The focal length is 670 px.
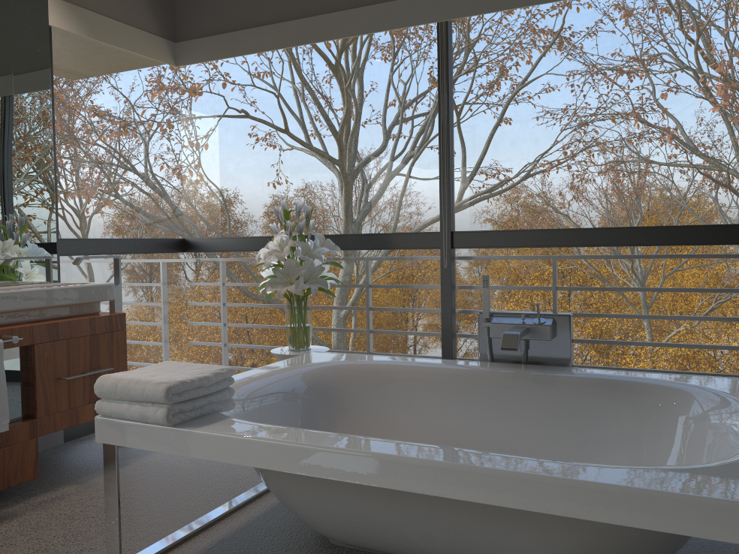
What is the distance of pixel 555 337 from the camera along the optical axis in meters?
2.80

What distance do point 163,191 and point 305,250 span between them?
13.1 metres

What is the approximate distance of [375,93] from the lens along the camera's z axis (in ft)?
19.2

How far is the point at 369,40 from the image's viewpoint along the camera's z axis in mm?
17191

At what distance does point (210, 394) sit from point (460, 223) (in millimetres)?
3547

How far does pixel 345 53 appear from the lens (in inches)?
625

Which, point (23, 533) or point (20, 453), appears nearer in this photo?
point (23, 533)

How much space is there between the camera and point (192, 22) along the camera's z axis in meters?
4.19

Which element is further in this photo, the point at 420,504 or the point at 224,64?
the point at 224,64

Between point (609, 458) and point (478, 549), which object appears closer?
point (478, 549)

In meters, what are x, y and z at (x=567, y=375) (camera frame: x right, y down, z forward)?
(0.77, 0.38, 2.60)

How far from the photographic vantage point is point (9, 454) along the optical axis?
273 cm

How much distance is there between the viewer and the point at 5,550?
2288 mm

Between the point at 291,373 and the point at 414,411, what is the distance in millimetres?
539

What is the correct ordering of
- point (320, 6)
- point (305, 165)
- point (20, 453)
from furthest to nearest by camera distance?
point (305, 165) > point (320, 6) > point (20, 453)

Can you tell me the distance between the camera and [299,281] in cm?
327

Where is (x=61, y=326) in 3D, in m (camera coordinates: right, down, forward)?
(-1.36, 0.22, 2.95)

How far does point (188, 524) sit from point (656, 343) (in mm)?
4762

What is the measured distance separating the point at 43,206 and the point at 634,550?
306cm

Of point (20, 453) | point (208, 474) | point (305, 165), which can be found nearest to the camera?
point (20, 453)

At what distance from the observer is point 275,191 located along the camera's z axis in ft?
20.5

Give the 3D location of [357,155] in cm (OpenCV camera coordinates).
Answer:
(-34, -359, 1954)

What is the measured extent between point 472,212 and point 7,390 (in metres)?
3.53
